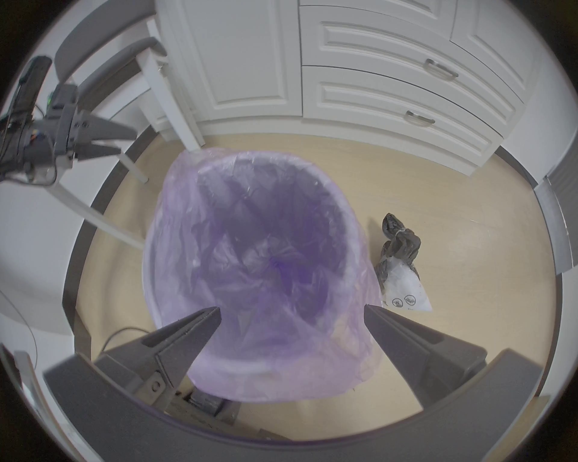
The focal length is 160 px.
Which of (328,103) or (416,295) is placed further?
(328,103)

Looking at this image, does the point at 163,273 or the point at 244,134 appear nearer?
the point at 163,273

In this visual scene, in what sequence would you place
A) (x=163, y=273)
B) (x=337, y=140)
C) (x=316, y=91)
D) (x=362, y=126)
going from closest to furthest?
1. (x=163, y=273)
2. (x=316, y=91)
3. (x=362, y=126)
4. (x=337, y=140)

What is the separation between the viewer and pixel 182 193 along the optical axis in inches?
6.72

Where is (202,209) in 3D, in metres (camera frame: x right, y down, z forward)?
(-0.114, -0.029, 0.188)

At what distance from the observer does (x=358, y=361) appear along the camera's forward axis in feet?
0.83

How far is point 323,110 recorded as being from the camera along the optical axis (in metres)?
0.44

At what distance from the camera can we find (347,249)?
12.3cm

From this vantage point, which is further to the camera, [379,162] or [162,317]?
[379,162]

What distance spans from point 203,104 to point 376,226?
763 mm

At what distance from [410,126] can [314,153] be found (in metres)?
0.36

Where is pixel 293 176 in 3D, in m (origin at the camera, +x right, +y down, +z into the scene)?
(0.005, -0.064, 0.175)

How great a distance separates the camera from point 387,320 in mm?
67

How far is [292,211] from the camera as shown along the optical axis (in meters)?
0.21

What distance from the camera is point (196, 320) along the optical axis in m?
0.07

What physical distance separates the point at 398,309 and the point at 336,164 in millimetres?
455

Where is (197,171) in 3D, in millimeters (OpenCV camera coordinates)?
(-119, -78, 177)

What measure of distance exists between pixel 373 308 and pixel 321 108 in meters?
0.58

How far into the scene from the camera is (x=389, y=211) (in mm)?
399

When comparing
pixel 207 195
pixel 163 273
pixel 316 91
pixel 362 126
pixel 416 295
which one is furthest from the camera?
pixel 362 126

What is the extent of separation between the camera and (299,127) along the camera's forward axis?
53.4cm

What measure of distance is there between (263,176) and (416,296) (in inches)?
13.44

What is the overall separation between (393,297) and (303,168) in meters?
0.31
